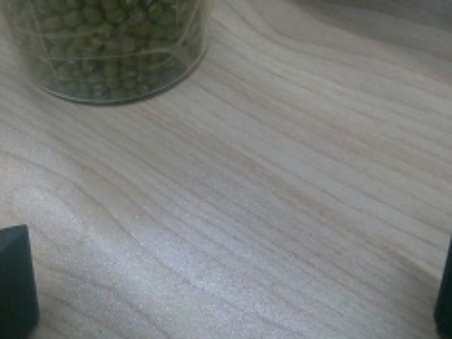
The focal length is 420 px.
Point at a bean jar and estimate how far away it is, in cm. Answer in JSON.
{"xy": [100, 35], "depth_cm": 11.1}
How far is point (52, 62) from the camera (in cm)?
12.0
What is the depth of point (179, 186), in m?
0.118
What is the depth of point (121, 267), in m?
0.107
